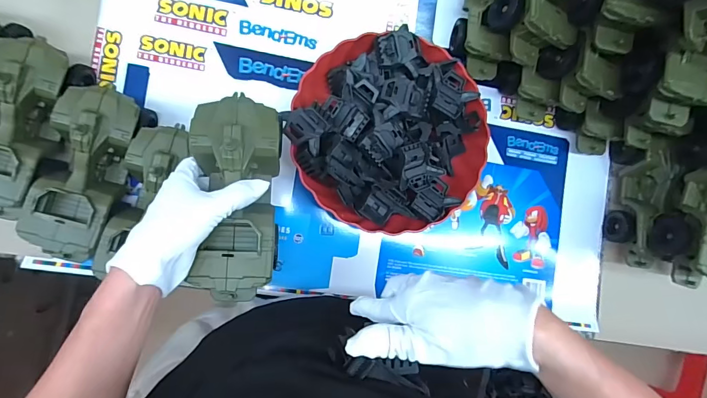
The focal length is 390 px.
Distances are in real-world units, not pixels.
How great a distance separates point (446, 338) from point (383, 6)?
44.1 cm

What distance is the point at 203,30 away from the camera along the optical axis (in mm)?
495

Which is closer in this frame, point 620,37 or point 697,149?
point 620,37

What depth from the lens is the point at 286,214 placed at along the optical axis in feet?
1.645

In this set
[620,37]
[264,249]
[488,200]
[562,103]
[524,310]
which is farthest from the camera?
[488,200]

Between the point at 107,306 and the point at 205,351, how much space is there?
0.301 feet

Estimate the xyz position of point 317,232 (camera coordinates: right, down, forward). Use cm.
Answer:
(-4.6, 4.3, 51.1)

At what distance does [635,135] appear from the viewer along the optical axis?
47.9 centimetres

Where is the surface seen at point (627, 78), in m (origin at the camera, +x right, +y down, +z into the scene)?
(0.301, -0.133, 0.432)

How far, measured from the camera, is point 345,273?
514 millimetres

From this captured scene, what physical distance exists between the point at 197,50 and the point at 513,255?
498mm

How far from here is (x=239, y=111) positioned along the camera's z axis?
36.4cm

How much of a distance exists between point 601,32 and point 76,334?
1.769 ft

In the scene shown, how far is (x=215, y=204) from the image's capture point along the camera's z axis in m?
0.332

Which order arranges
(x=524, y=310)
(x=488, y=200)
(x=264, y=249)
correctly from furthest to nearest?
(x=488, y=200) → (x=264, y=249) → (x=524, y=310)

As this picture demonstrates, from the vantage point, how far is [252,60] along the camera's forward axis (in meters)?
0.505

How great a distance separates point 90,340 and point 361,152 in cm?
31.8

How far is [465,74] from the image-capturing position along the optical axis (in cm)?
49.3

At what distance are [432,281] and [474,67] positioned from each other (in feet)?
1.083

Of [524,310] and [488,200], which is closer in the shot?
[524,310]

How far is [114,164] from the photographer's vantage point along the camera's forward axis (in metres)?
0.452

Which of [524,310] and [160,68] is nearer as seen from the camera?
[524,310]

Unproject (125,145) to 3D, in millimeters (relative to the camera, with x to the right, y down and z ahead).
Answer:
(-242, -57, 419)
